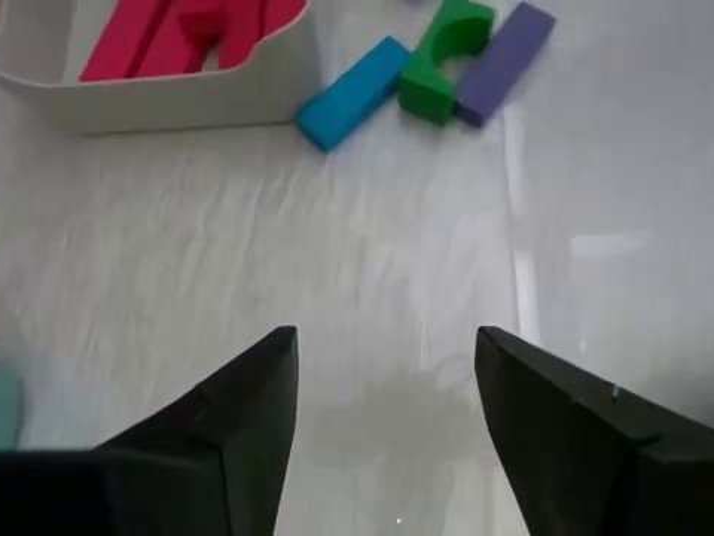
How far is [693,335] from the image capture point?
0.24 metres

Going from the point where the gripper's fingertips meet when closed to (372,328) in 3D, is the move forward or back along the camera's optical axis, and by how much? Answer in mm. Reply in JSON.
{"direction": "forward", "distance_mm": 150}

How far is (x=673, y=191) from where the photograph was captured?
0.26 meters

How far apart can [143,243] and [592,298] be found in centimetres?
25.2

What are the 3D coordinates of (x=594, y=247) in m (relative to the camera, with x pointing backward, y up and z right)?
(-0.259, 0.011, 0.124)

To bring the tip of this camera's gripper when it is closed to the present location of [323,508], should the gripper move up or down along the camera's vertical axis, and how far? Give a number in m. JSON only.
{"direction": "down", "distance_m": 0.101}

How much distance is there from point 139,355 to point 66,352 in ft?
0.15

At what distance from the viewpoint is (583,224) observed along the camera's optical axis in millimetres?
263

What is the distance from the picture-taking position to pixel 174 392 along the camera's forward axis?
0.26 meters

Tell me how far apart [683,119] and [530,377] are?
0.26 meters

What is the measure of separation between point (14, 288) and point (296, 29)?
228 millimetres

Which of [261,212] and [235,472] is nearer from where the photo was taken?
[235,472]

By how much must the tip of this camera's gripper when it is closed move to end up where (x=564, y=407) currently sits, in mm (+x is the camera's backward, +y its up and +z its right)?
(38, -2, 24)

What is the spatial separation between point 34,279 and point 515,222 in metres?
0.28

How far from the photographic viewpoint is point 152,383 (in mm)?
264

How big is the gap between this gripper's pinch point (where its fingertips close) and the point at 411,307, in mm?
153

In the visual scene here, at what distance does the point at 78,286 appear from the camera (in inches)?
11.13

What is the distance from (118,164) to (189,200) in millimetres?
57

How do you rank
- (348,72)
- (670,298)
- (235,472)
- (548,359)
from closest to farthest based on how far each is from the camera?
(235,472) < (548,359) < (670,298) < (348,72)

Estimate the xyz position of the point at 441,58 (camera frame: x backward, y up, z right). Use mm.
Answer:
(-287, 123, 49)

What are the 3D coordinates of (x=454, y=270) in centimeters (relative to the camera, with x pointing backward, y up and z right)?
(-26.3, -0.1, 5.2)

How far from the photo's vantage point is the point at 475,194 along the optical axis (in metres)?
0.27

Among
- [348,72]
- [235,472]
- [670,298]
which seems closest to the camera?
[235,472]

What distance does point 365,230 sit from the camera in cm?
27.4

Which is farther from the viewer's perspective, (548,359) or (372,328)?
(372,328)

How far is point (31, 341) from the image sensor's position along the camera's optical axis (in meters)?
0.28
